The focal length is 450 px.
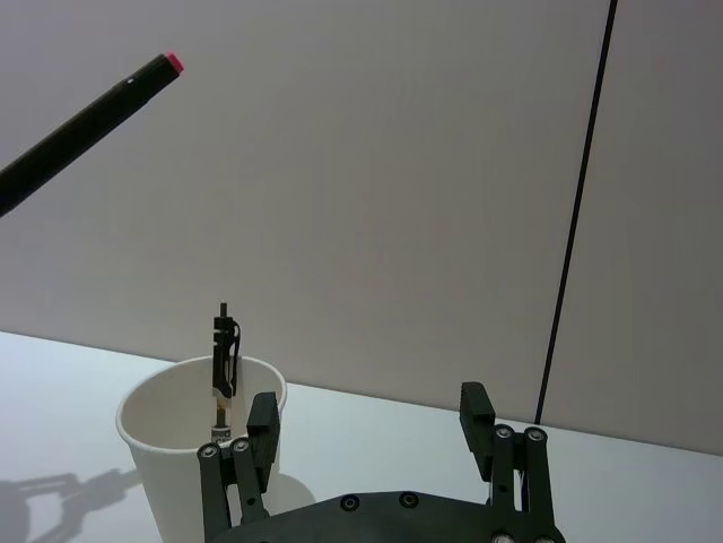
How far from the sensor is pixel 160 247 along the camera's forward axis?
0.44 meters

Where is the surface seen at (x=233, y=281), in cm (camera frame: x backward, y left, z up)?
(-43.1, 12.1, -0.9)

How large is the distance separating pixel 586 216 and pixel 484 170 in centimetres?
8.1

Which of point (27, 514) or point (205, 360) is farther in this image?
point (27, 514)

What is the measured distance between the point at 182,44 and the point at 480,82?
0.800ft

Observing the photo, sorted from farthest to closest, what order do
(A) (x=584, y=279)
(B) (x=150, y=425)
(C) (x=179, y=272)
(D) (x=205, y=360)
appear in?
(C) (x=179, y=272), (A) (x=584, y=279), (D) (x=205, y=360), (B) (x=150, y=425)

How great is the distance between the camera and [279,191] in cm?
38.5

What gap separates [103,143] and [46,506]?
30.9cm

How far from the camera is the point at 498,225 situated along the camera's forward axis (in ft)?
1.12

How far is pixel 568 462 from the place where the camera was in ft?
1.17

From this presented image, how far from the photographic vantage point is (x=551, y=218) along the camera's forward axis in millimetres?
330

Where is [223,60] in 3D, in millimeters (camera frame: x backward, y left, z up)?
(-360, 110, 172)

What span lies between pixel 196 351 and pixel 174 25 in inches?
12.16

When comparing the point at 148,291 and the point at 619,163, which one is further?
the point at 148,291

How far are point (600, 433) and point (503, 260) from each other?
0.18 meters

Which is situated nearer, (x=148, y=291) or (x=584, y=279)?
(x=584, y=279)

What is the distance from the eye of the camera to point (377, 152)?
13.75 inches

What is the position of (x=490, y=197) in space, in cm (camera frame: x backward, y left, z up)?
(-33.7, -10.1, 5.7)

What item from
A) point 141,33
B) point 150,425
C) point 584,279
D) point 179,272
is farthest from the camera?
point 179,272

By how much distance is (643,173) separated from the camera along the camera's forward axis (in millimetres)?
303

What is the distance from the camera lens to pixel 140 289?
468mm

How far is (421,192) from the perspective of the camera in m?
0.35

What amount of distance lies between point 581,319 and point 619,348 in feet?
0.13
